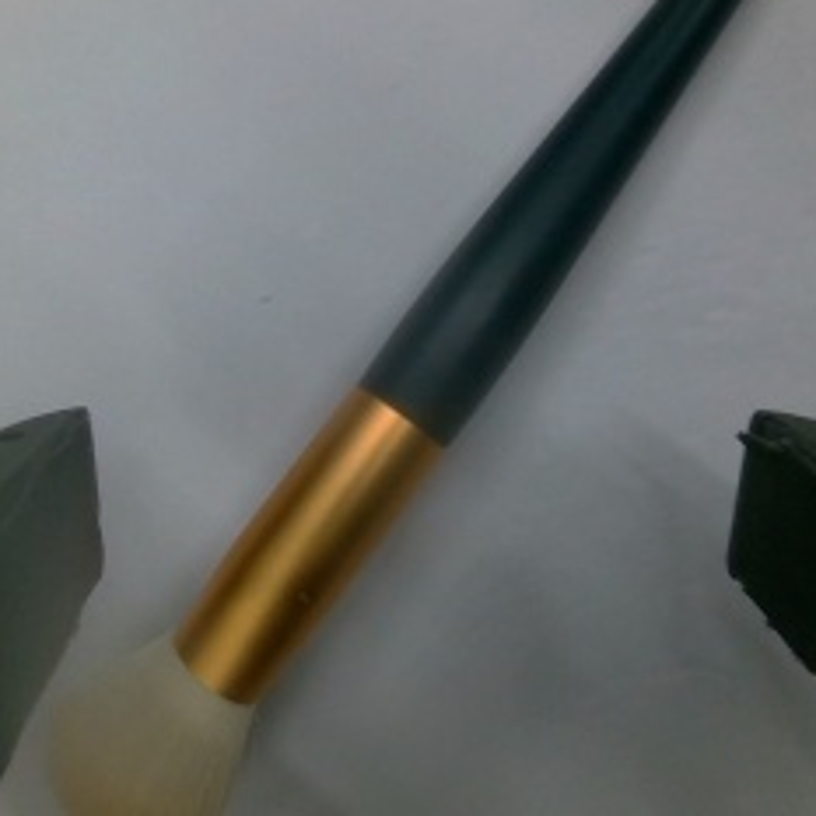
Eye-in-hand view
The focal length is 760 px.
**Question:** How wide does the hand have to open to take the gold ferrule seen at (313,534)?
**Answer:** 1.7 centimeters

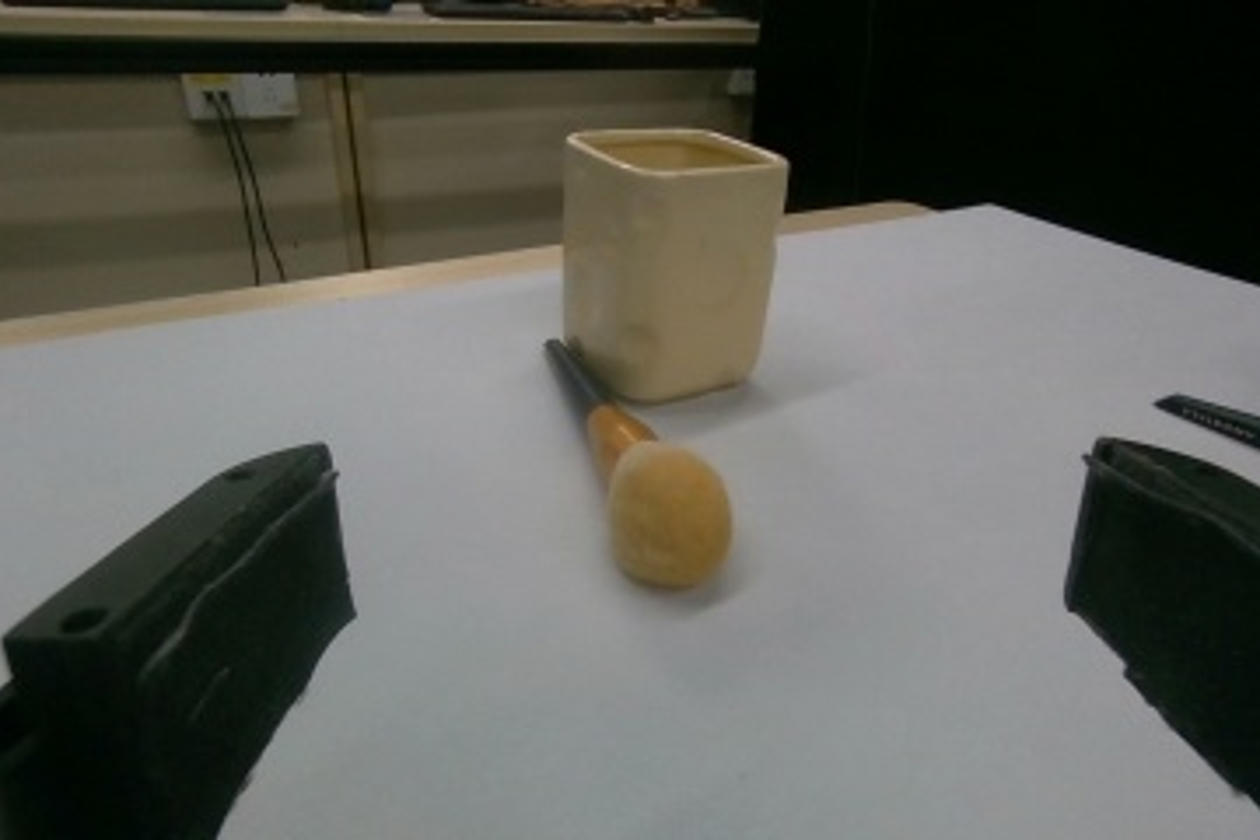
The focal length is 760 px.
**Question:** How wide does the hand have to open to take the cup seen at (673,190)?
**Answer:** 9.5 centimeters

